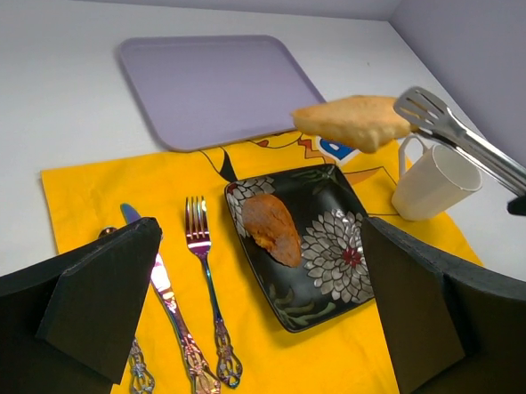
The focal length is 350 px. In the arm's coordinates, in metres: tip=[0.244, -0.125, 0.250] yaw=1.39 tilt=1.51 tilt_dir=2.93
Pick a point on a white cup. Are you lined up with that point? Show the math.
White cup: at (434, 181)
Going straight down, the gripper lands at: (180, 340)
Gap right in the picture: about 0.297 m
Gap up in the picture: about 0.200 m
Picture right, in the arm's axes = (cos(yaw), sin(yaw)) = (cos(1.39), sin(1.39)) = (0.180, 0.984)
Picture up, in the arm's axes = (-sin(yaw), cos(yaw)) = (-0.984, 0.180)
Move = gap right * picture right + gap up * picture up = 0.297 * (0.180, 0.984) + 0.200 * (-0.984, 0.180) = (-0.143, 0.328) m
New position = tip + move = (0.244, -0.125) + (-0.143, 0.328) = (0.101, 0.203) m
Length of the move = sqrt((-0.143)^2 + 0.328^2) = 0.358 m
Lined up (within 0.02 m)? 0.358 >= 0.02, so no
